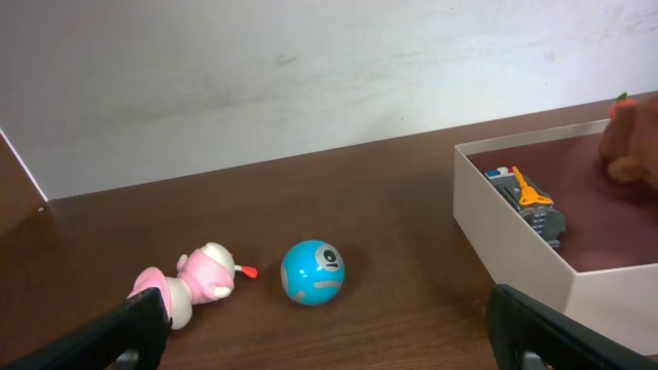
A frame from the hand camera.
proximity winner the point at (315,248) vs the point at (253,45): the point at (315,248)
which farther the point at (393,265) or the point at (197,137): the point at (197,137)
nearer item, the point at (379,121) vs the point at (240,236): the point at (240,236)
